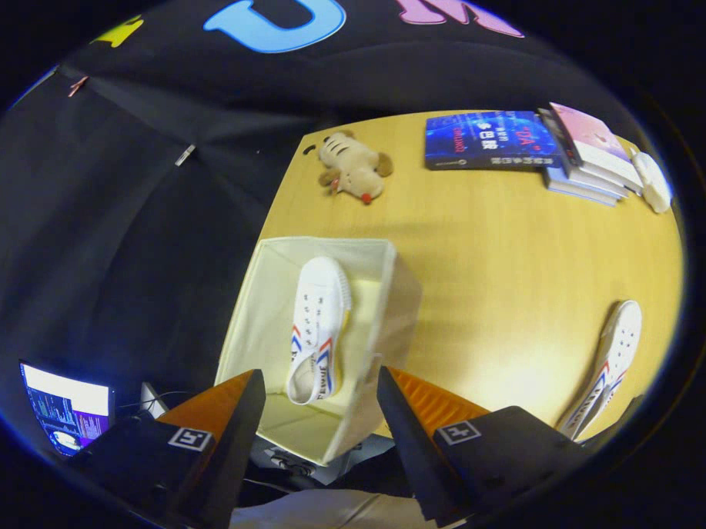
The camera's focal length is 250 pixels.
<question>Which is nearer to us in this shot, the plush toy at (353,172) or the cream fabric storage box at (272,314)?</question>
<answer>cream fabric storage box</answer>
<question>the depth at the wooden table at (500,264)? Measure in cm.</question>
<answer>34.4</answer>
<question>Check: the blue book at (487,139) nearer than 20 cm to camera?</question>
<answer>No.</answer>
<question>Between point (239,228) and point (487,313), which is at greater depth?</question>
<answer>point (239,228)</answer>
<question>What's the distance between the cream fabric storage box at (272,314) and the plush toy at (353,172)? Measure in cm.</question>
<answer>34.3</answer>
